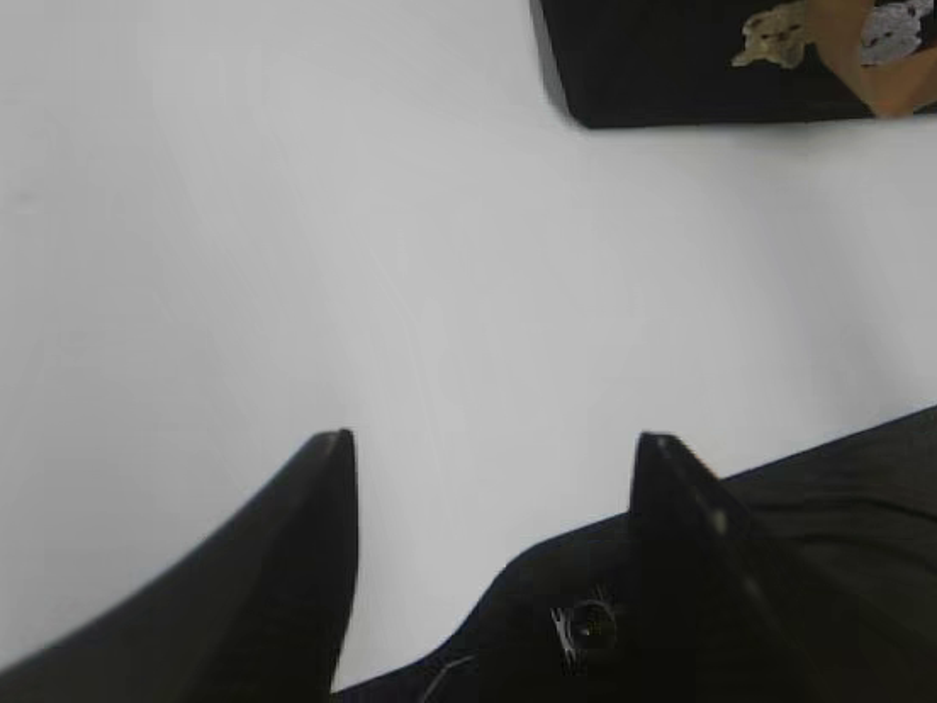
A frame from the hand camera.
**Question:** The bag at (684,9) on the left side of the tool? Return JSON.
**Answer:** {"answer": false}

